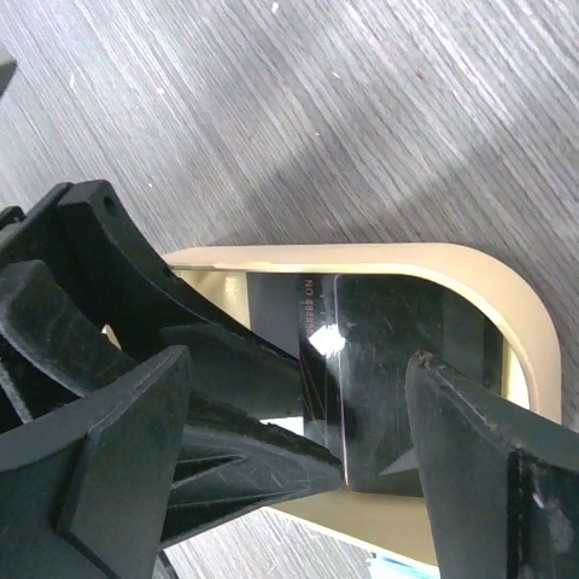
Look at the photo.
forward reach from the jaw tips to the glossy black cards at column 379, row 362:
1.5 cm
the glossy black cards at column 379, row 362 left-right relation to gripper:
right
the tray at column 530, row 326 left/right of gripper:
right
